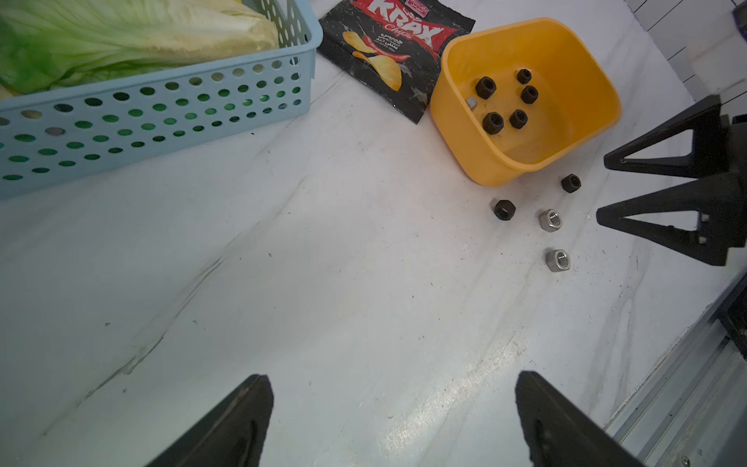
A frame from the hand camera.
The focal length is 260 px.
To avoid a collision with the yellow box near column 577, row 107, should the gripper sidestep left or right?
left

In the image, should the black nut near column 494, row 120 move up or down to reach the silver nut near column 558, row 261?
down

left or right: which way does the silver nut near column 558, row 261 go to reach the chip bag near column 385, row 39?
left

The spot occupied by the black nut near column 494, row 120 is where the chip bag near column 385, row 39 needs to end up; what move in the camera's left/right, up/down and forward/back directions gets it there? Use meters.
right: 0.142 metres / down: 0.093 metres / forward: 0.008 metres

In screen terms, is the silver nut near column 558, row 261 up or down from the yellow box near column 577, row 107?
down

